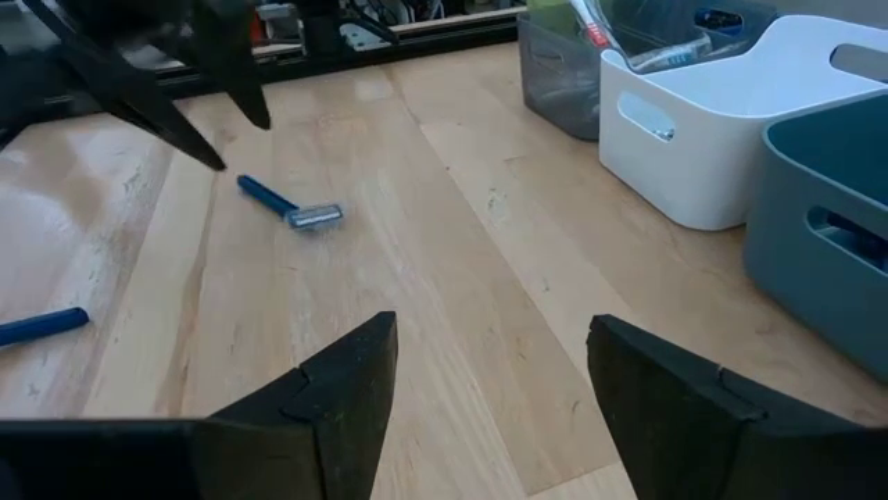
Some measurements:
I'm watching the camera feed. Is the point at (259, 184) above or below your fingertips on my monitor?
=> above
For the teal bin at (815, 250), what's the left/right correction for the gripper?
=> right by 6.1 inches
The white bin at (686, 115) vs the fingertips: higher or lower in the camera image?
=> higher
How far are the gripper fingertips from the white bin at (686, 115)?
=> 8.4 inches
